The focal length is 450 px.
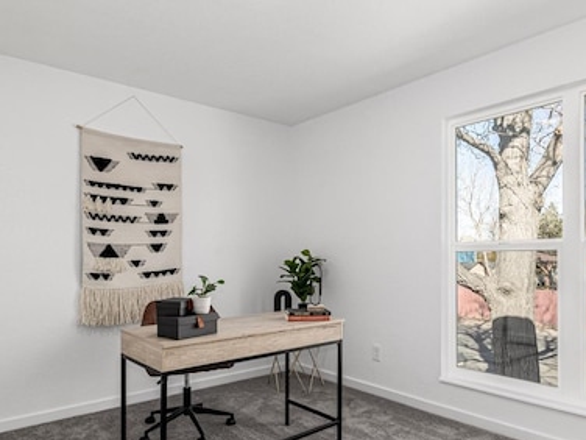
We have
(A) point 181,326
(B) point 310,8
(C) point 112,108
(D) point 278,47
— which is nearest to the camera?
(A) point 181,326

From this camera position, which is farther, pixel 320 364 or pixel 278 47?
pixel 320 364

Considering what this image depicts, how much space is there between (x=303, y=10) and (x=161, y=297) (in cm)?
241

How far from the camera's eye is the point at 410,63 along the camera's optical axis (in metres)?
3.32

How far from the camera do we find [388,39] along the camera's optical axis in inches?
116

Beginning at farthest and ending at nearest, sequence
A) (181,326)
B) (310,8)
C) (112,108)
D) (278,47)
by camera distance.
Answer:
(112,108)
(278,47)
(310,8)
(181,326)

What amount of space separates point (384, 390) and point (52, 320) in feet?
8.66

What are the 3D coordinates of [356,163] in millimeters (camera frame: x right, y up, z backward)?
(574, 501, -4082)

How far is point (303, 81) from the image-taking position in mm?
3663

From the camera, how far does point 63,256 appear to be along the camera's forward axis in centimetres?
332

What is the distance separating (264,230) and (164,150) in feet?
4.16

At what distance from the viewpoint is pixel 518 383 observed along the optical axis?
2.92 metres

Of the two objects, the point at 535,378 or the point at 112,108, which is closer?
the point at 535,378

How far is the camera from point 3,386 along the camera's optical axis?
2986mm

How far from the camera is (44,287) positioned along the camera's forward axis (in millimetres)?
3223

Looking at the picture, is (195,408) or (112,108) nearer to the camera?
(195,408)

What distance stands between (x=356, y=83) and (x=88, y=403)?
3.25 m

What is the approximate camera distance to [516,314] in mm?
3010

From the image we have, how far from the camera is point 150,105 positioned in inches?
153

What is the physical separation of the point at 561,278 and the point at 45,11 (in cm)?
345

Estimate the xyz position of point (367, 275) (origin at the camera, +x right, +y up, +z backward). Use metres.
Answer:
(0.65, -0.50, -3.89)

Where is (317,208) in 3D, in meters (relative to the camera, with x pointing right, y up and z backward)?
(0.24, 0.10, -4.45)

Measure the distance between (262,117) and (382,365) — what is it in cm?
267
